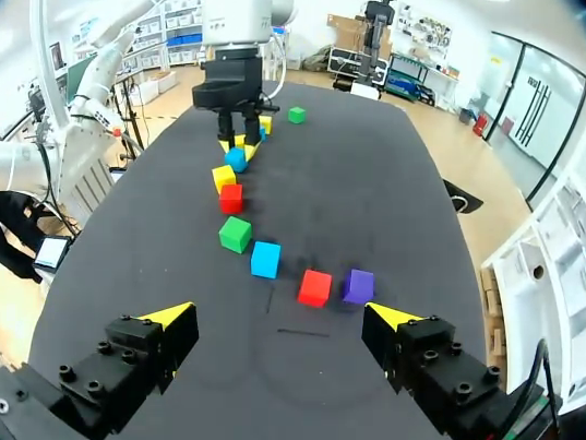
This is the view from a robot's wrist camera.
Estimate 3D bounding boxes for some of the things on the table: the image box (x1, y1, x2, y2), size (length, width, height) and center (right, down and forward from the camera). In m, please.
- red cube: [298, 270, 333, 308]; [0.031, 0.030, 0.029]; [0.024, 0.078, 0.248] m
- purple cube: [343, 270, 374, 305]; [0.033, 0.031, 0.029]; [0.075, 0.079, 0.254] m
- blue cube: [251, 241, 280, 280]; [0.033, 0.030, 0.030]; [-0.031, 0.049, 0.266] m

